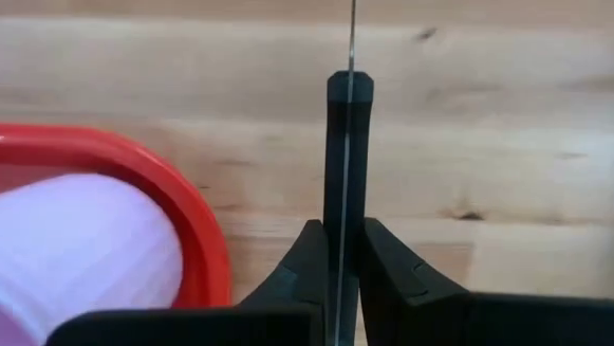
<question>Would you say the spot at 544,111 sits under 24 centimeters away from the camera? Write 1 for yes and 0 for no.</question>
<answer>1</answer>
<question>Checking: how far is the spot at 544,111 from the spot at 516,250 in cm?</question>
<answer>6.8 centimeters</answer>
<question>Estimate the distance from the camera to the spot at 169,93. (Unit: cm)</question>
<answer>15.9 centimeters</answer>
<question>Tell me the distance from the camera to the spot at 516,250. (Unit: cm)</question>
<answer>16.8 centimeters</answer>
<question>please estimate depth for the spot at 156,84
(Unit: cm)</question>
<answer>15.8 centimeters</answer>
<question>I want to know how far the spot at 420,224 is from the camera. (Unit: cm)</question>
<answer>16.7 centimeters</answer>
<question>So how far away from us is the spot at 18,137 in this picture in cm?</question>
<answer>15.2 centimeters</answer>
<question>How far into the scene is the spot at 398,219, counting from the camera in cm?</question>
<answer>16.7 centimeters</answer>
